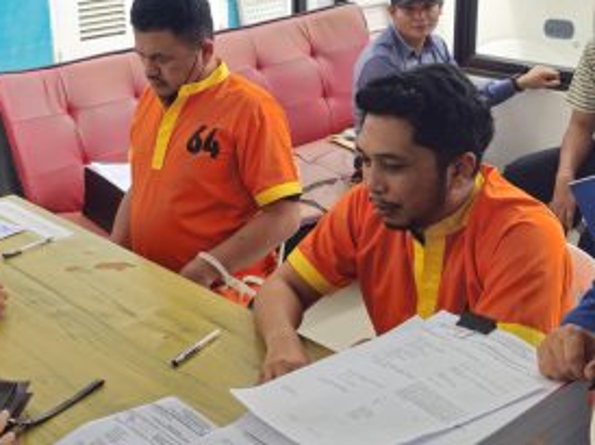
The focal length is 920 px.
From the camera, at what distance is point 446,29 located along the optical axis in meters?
4.49

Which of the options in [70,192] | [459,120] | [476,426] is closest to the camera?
[476,426]

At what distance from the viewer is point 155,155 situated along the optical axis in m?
2.17

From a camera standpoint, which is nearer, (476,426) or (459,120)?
(476,426)

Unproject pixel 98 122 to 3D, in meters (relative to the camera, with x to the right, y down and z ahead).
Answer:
(-0.72, -0.36, 3.25)

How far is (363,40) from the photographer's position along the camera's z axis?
4313 millimetres

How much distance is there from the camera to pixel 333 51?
4.16 meters

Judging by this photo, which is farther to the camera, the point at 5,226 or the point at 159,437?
the point at 5,226

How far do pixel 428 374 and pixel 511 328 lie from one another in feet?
1.08

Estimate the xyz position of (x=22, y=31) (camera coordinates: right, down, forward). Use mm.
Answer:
(-1142, -795, 3660)

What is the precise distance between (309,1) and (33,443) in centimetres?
389

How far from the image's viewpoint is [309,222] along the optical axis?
308cm

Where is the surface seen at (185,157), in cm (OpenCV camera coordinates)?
(-26, -15, 210)

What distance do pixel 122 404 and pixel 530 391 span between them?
1.89 feet

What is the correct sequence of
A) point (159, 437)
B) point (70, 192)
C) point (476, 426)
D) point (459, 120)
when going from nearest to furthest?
point (476, 426) → point (159, 437) → point (459, 120) → point (70, 192)

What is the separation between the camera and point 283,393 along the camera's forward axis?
1053mm

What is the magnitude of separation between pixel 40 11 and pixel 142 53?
5.97 feet

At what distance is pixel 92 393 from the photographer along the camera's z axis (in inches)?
52.8

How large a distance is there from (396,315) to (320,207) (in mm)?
1554

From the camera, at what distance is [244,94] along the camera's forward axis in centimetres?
212

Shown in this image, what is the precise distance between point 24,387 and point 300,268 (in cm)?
55

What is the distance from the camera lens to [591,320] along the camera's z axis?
44.2 inches

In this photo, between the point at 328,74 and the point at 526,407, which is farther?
the point at 328,74
